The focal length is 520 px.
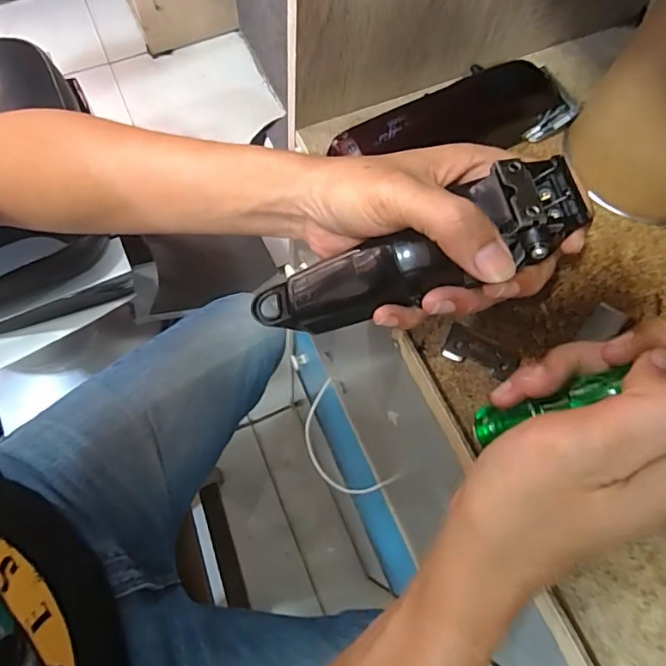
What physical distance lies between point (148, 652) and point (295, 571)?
0.640 metres

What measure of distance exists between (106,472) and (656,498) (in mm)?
488

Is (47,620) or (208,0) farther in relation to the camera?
(208,0)

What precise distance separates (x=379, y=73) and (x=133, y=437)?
0.439 meters

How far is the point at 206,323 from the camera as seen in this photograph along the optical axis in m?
0.684

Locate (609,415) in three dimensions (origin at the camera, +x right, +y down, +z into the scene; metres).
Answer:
(0.094, 0.027, 0.190)

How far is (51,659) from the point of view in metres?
0.366

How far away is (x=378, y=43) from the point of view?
0.306m

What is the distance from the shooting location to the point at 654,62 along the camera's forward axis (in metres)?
0.270

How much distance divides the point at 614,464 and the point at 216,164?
0.823 ft

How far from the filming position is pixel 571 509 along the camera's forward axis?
0.194 meters

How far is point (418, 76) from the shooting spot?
13.92 inches

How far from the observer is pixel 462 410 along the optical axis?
0.976ft

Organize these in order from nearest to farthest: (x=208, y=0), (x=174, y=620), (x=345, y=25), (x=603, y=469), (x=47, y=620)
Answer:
(x=603, y=469)
(x=345, y=25)
(x=47, y=620)
(x=174, y=620)
(x=208, y=0)

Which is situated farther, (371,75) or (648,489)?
(371,75)

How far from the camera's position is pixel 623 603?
269mm

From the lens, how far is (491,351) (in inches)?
12.24

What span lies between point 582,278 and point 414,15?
0.191 meters

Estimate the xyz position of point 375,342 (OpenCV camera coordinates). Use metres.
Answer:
(0.055, 0.009, 0.715)

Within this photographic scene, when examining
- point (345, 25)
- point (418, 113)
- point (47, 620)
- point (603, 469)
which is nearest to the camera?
point (603, 469)

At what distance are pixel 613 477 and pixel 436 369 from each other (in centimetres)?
12.3

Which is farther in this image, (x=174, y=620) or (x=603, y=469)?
(x=174, y=620)

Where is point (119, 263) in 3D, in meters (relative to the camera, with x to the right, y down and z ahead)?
(-0.301, -0.100, 0.698)
